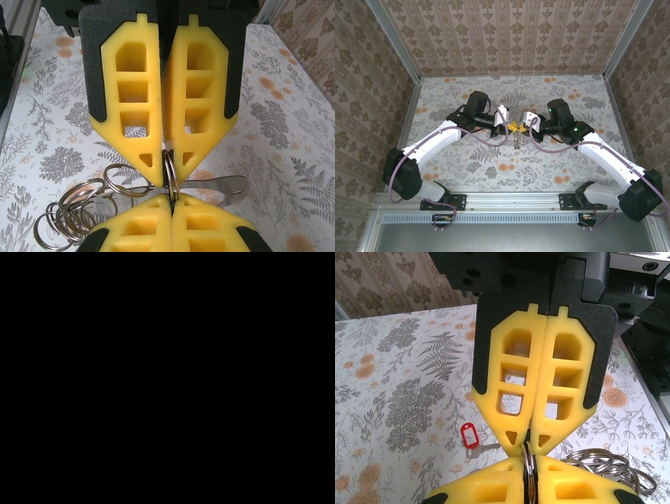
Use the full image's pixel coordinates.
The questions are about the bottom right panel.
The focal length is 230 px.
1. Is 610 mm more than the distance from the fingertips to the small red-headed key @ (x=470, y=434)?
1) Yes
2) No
1
